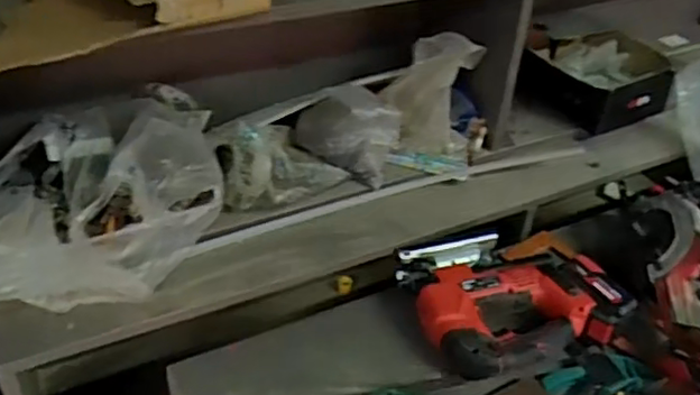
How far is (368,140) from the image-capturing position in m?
1.089

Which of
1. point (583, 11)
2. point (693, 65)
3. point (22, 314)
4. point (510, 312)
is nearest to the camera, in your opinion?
point (22, 314)

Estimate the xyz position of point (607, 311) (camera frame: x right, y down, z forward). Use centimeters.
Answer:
(36.0, 15.9, 97.6)

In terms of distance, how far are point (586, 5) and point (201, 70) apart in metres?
0.974

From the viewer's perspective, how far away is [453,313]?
955 millimetres

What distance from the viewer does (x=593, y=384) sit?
3.079ft

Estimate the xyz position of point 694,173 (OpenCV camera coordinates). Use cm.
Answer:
(64.4, -4.5, 130.1)

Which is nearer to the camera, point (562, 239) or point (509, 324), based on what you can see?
point (509, 324)

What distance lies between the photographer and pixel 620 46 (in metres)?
1.375

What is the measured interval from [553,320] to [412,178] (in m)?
0.312

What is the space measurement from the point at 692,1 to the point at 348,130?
39.73 inches

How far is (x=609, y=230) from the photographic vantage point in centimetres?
117.6

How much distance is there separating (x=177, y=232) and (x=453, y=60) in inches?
19.38

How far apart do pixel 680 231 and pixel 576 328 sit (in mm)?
243

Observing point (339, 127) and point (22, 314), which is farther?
point (339, 127)

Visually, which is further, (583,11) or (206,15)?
(583,11)

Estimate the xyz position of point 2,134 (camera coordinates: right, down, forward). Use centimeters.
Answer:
(-50.3, -9.2, 101.0)

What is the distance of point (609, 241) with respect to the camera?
1151 mm

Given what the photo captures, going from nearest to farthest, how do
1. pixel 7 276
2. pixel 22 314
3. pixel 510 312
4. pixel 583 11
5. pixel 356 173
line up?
pixel 7 276 → pixel 22 314 → pixel 510 312 → pixel 356 173 → pixel 583 11

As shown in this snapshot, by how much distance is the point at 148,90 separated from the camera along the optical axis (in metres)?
1.066

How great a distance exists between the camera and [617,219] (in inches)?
47.33

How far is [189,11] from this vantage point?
2.510 feet

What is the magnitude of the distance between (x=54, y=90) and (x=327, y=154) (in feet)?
1.371
